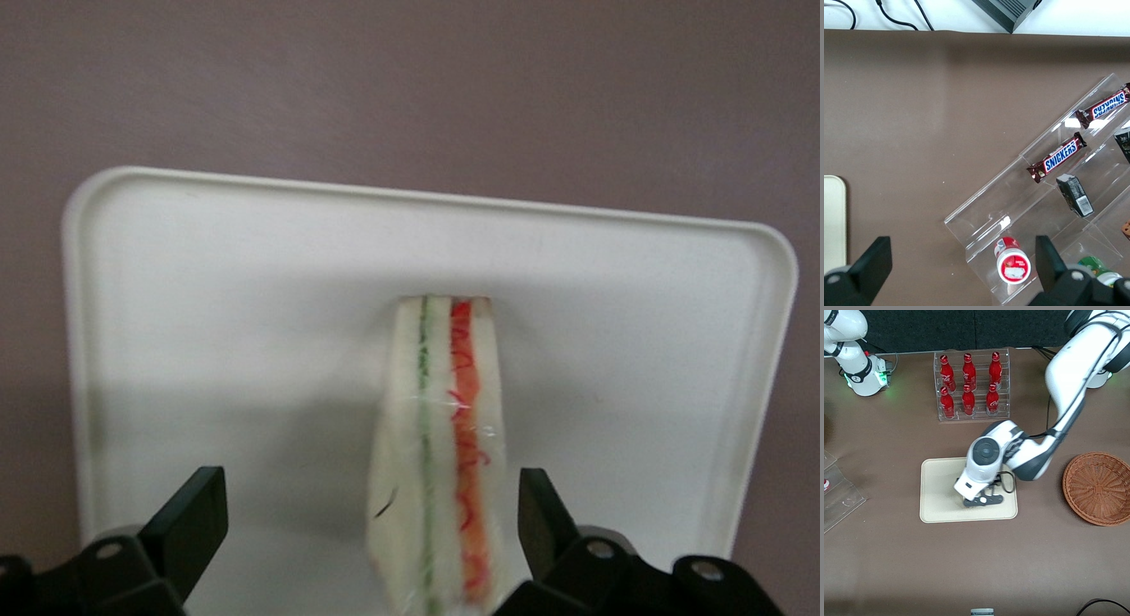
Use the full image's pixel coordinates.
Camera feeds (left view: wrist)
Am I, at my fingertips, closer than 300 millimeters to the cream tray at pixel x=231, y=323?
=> yes
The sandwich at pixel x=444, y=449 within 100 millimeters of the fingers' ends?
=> yes
